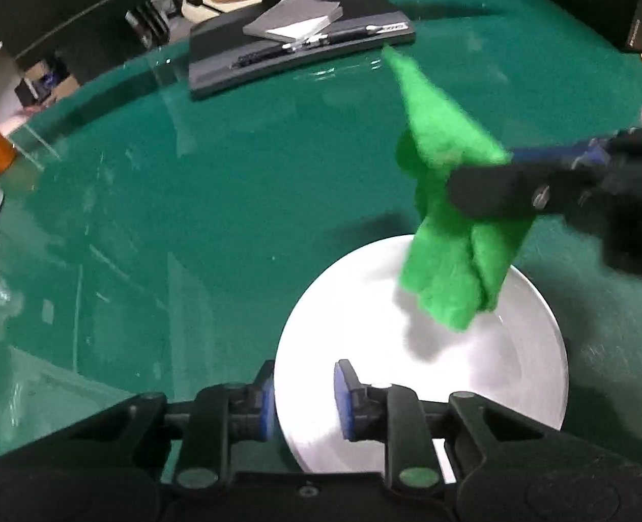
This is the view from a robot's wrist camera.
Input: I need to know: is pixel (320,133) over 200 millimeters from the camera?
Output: Yes.
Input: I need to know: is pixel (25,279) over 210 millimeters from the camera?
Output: Yes.
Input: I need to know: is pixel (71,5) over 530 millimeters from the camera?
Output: No.
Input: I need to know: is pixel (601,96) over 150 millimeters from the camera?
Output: Yes.
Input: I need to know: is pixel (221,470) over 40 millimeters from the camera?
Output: Yes.
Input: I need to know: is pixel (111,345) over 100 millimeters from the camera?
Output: Yes.
